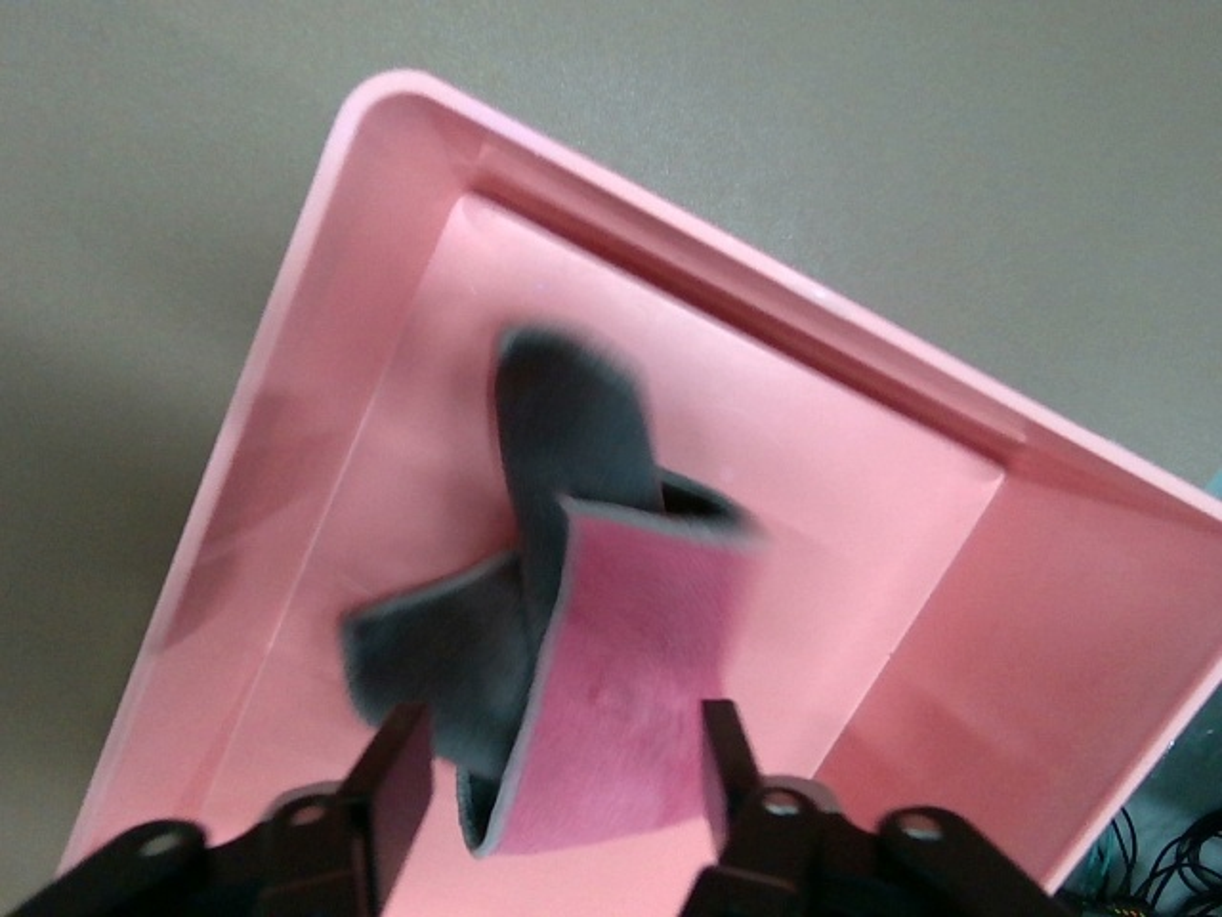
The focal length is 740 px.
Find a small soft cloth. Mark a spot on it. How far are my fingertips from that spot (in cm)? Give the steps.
Where the fingertips would meet: pixel (567, 730), depth ~ 16.4 cm
Small soft cloth: pixel (562, 660), depth ~ 22.9 cm
Ahead = object depth - fingertip depth = 22.9 - 16.4 = 6.5 cm
Right of the fingertips ~ -0.6 cm
Down from the fingertips ~ 0.2 cm
Distance = sqrt(ahead**2 + right**2 + down**2) = sqrt(6.5**2 + (-0.6)**2 + 0.2**2) = 6.5 cm
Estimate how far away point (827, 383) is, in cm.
26.0
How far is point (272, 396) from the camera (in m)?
0.160
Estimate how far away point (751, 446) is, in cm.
26.4
